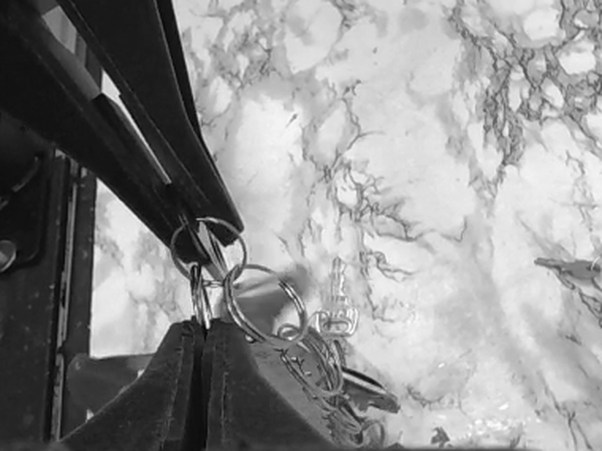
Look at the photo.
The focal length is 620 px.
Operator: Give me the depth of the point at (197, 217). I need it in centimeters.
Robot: approximately 15.1 cm
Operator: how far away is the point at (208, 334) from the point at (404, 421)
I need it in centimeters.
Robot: approximately 22.9 cm
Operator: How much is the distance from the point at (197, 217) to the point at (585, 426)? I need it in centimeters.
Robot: approximately 24.7 cm
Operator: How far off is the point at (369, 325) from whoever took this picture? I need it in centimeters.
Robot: approximately 36.5 cm
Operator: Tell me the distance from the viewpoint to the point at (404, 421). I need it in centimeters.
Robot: approximately 33.0 cm
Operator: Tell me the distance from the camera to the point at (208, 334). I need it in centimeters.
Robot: approximately 12.9 cm
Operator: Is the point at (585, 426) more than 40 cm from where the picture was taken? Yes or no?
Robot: no
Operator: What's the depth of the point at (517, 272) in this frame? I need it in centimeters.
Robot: approximately 36.1 cm
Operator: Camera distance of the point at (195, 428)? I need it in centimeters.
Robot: approximately 8.6 cm
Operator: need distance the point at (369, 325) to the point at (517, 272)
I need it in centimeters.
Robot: approximately 8.7 cm
